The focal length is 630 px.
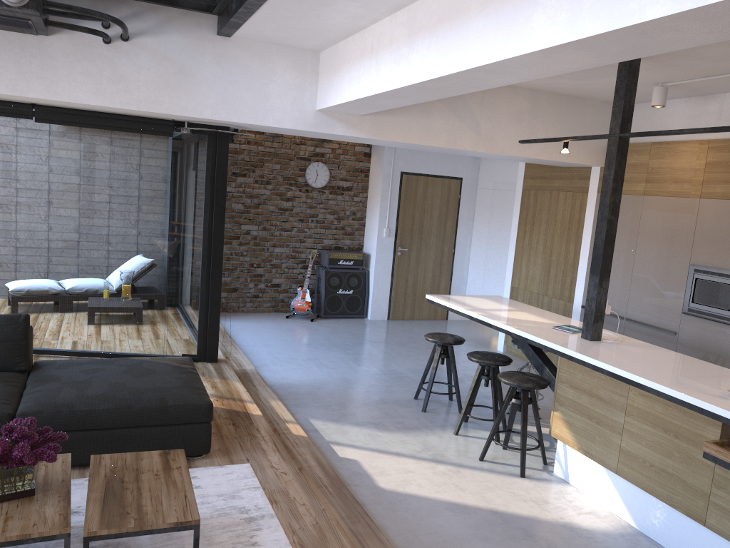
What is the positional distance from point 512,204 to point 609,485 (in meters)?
5.22

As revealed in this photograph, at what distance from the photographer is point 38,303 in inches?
213

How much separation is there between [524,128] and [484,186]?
337 centimetres

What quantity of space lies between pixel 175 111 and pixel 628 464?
3.86 meters

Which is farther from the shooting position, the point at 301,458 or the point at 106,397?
the point at 301,458

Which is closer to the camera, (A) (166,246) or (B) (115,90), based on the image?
(B) (115,90)

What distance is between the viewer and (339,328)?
328 inches

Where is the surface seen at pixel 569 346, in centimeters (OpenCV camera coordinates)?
(136, 42, 422)

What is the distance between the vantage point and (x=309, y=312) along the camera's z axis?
8.63 m

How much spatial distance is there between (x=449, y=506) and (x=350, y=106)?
2.86 m

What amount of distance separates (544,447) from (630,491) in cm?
79

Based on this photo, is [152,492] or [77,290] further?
[77,290]

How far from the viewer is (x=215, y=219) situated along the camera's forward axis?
541 cm

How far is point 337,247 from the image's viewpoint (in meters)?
9.18

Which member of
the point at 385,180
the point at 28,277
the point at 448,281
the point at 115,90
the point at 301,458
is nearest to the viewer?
the point at 301,458

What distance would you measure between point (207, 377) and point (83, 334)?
4.10 ft

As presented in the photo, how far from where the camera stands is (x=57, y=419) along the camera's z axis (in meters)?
3.31

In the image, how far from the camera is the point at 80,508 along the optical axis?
9.91 feet

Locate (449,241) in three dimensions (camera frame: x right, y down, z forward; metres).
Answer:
(1.25, -0.62, 9.33)

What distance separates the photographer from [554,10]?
95.1 inches

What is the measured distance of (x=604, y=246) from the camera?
4356 mm

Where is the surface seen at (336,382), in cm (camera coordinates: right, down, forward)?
(-27, 94, 599)

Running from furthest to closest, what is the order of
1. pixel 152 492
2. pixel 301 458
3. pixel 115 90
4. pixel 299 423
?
pixel 299 423 > pixel 115 90 > pixel 301 458 > pixel 152 492
